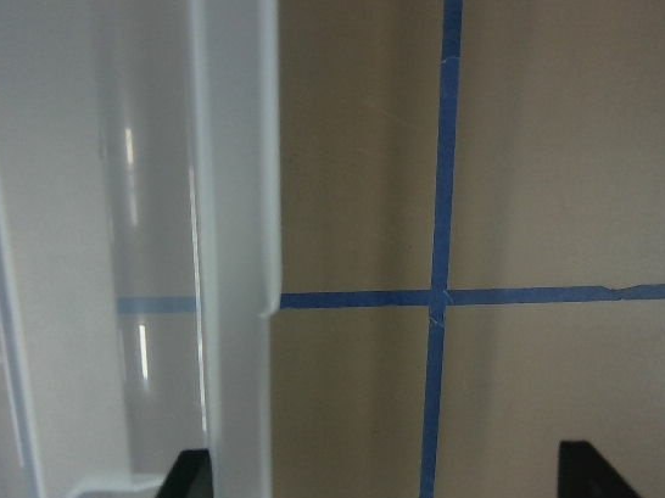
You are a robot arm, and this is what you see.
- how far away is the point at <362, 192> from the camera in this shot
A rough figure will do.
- 32 cm
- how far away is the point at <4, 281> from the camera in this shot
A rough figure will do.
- 32 cm
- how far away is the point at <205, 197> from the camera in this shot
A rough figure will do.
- 32 cm
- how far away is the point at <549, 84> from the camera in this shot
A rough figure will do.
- 31 cm
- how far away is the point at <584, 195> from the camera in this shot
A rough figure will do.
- 33 cm
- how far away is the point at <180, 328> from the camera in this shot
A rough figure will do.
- 34 cm
